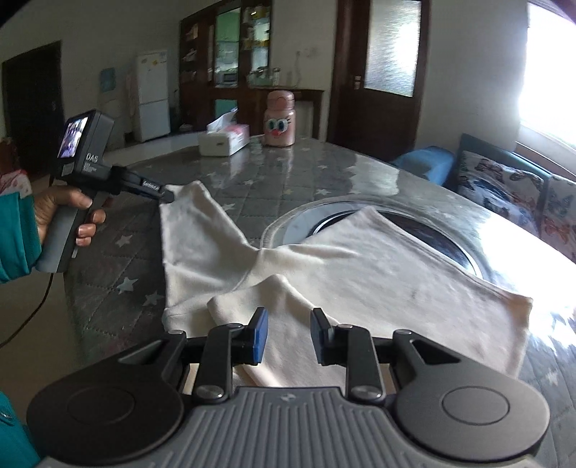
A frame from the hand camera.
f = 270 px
At what distance from the camera does pixel (178, 60) appear? In m, please. Format: JSON
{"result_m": 3.30}

what's the real distance pixel (395, 243) to pixel (492, 208)
In m, please. Format: JSON
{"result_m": 1.31}

Report the depth value at pixel (492, 208). In m, please. Format: JSON
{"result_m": 1.15}

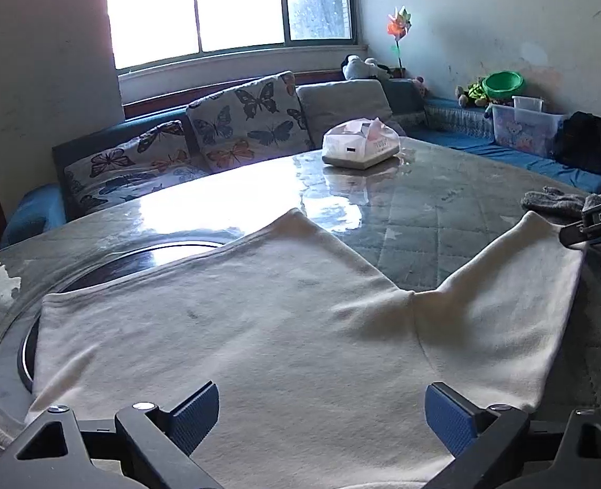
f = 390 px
At what distance from the camera does pixel (399, 67) appear? In m, please. Format: JSON
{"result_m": 2.72}

what's the real distance pixel (164, 23) to pixel (220, 9)
In m, please. Format: JSON
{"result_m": 0.43}

Report the depth value at pixel (164, 23). In m, please. Format: JSON
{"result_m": 2.31}

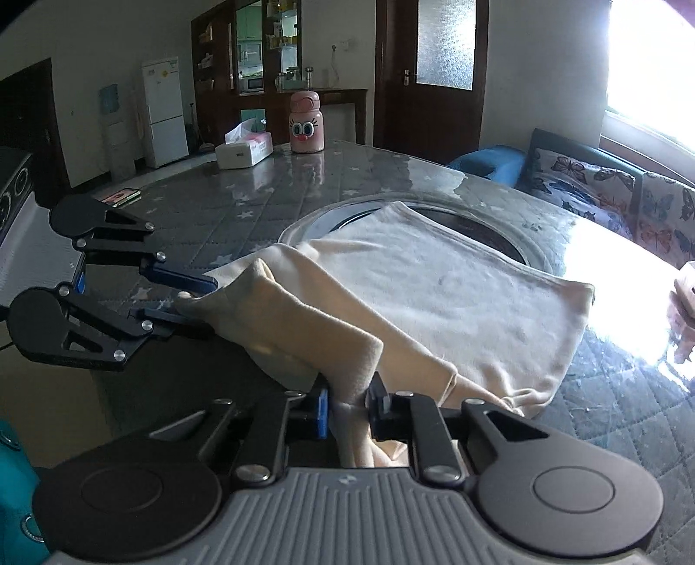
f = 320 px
At what distance from the camera does pixel (493, 126) appear? In m, please. Format: JSON
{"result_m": 1.66}

what's the real distance pixel (160, 175) to pixel (140, 467)
In m, please. Format: JSON
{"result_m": 3.98}

Report the depth value at pixel (459, 51). In m, please. Format: JSON
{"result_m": 1.74}

